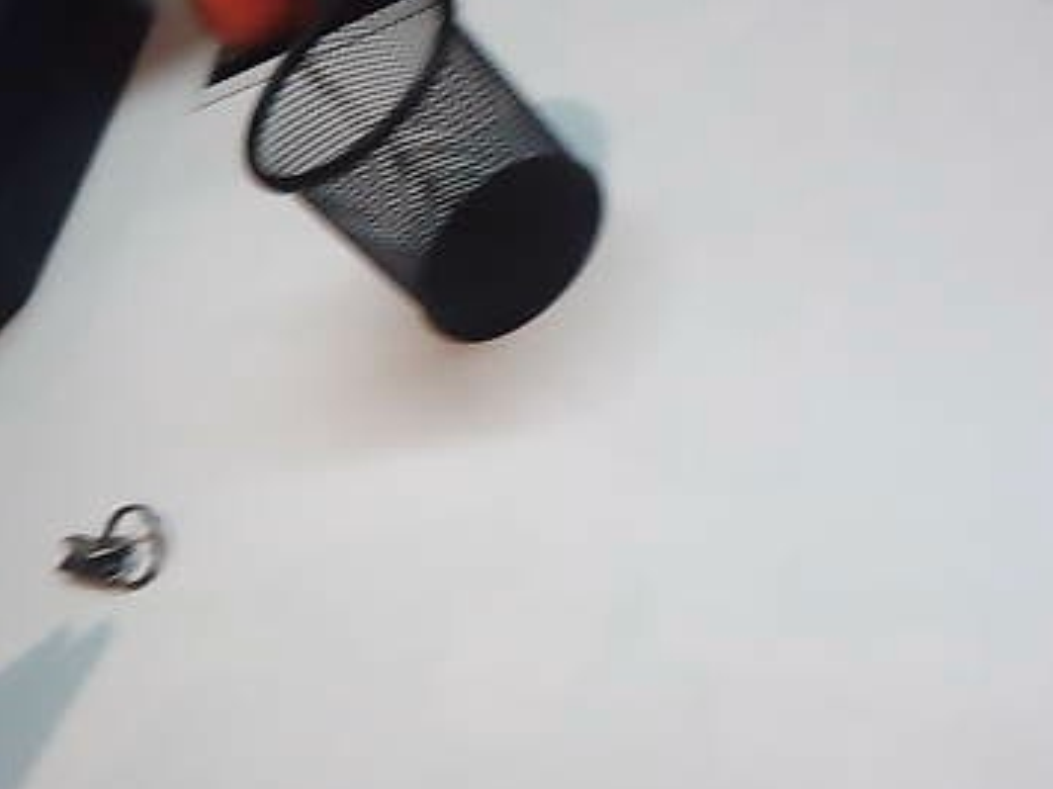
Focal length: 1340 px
- the black basket estimated length: 12.9 centimeters
- object width the black basket: 7.2 centimeters
